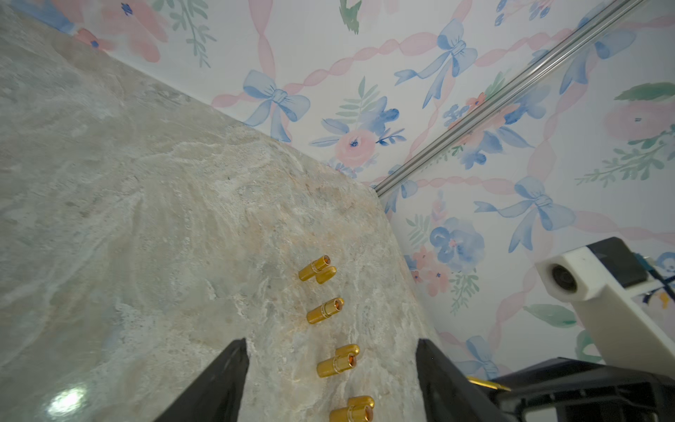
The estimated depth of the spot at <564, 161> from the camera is 22in.
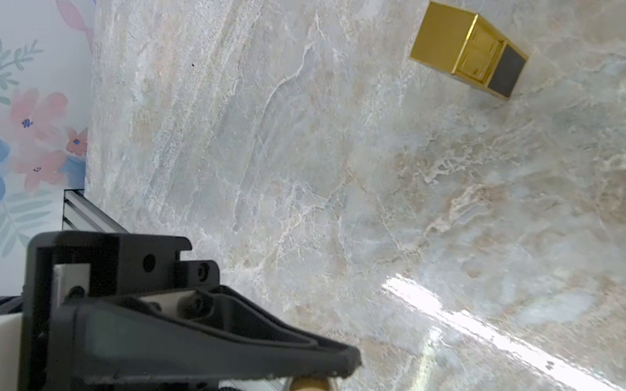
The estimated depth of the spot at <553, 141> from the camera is 8in.
